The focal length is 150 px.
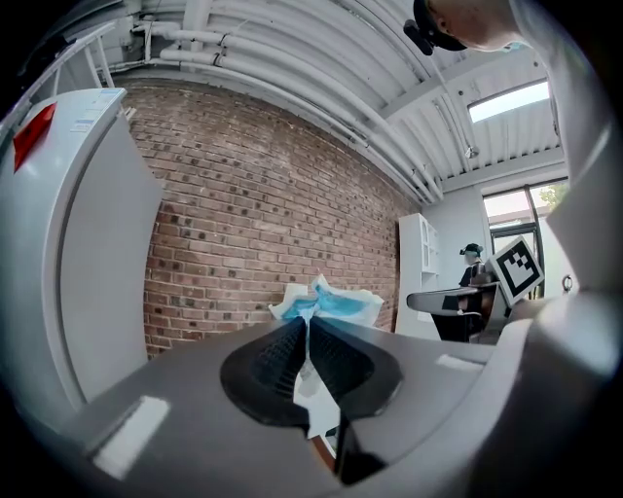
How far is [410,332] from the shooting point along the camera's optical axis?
1306mm

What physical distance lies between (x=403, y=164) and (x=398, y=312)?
5.997ft

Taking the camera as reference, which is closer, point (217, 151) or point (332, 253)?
point (217, 151)

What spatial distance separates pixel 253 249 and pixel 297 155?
0.797 metres

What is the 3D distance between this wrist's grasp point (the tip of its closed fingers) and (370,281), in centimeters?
138.1

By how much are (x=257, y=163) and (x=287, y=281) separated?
787 millimetres

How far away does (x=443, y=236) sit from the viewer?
7.142ft

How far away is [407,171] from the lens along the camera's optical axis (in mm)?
1647

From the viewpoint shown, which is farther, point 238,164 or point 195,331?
point 238,164

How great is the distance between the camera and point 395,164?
5.402 feet

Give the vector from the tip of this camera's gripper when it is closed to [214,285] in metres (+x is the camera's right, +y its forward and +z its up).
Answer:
(-0.501, 0.565, -0.141)

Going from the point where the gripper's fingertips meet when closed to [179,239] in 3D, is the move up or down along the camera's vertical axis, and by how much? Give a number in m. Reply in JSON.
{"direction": "up", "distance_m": 0.096}

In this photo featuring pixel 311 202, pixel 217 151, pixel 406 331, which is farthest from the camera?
pixel 406 331

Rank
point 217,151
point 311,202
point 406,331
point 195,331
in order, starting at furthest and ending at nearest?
point 406,331
point 311,202
point 217,151
point 195,331

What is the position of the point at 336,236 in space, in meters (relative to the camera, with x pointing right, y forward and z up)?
(0.210, 1.147, 0.089)

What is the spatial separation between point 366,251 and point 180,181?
1.494m

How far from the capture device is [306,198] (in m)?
1.028

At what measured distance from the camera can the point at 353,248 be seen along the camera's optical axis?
1.245 metres

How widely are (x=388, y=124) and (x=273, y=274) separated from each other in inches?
65.19

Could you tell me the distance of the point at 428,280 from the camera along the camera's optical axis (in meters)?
1.791

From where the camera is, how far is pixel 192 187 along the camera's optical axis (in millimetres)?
643

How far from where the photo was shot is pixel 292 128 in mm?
1035

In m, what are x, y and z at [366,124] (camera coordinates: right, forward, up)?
(0.592, 1.208, 1.298)

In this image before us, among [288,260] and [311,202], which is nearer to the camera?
[288,260]

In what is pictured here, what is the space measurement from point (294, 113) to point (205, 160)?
94.6 cm

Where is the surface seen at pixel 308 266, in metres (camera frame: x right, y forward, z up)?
(-0.011, 0.983, -0.128)

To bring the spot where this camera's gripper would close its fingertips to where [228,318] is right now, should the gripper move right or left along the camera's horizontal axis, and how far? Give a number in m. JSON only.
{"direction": "left", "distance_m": 0.446}
